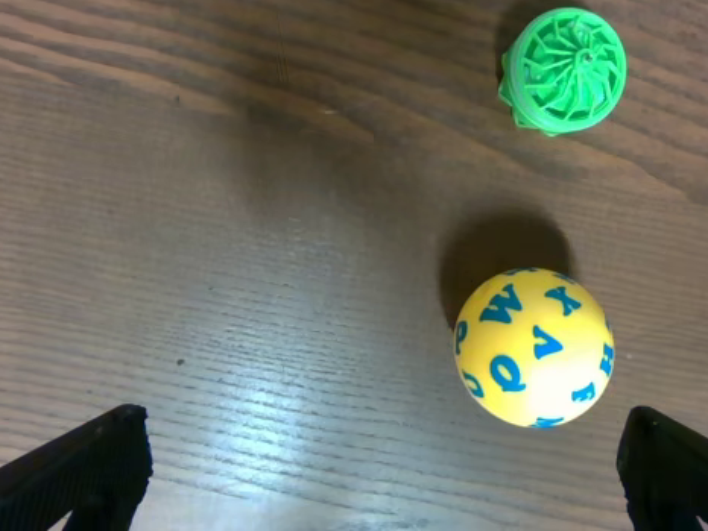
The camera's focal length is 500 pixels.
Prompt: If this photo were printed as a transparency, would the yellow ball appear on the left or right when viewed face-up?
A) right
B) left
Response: A

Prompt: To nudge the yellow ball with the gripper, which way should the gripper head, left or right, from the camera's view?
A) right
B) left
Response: A

